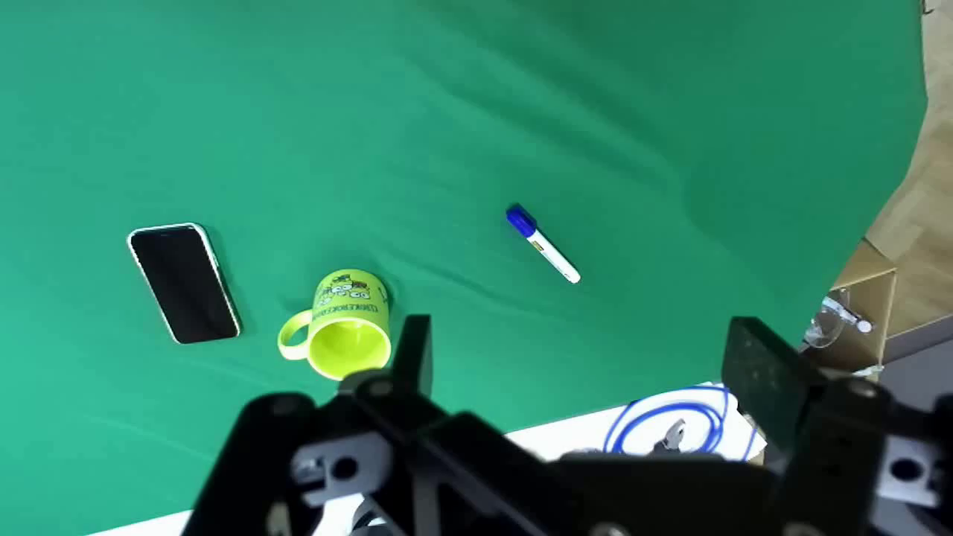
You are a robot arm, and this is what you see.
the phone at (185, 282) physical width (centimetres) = 8
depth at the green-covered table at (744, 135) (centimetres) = 63
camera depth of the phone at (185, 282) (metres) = 0.59
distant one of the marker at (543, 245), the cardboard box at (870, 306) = cardboard box
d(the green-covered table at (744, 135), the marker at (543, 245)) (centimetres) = 26
